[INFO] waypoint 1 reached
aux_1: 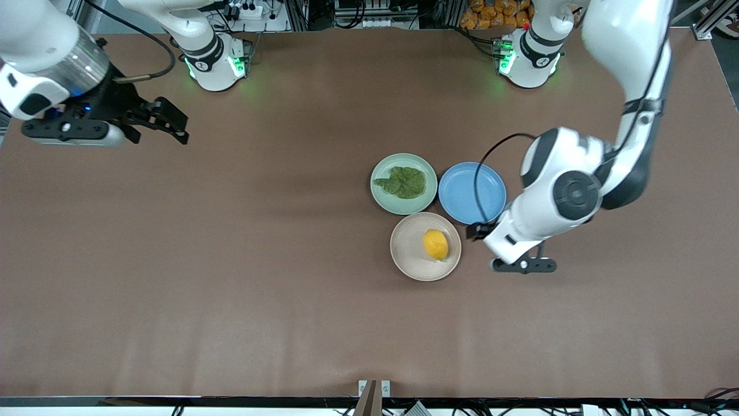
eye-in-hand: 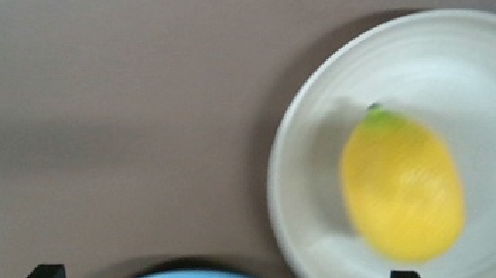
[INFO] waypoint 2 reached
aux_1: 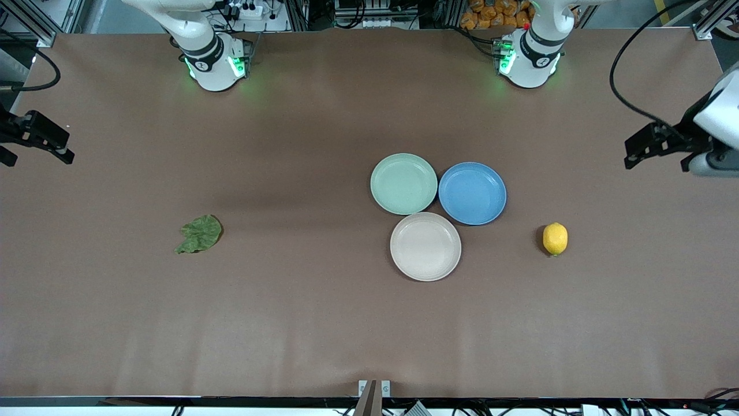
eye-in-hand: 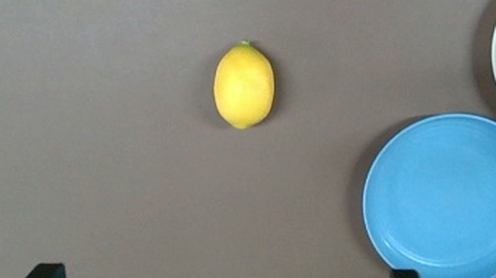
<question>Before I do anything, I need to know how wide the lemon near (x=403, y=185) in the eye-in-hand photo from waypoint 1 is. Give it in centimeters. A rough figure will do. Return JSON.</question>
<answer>{"answer_cm": 7}</answer>
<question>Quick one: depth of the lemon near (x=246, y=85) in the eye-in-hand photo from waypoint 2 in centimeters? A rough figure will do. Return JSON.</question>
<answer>{"answer_cm": 54}</answer>
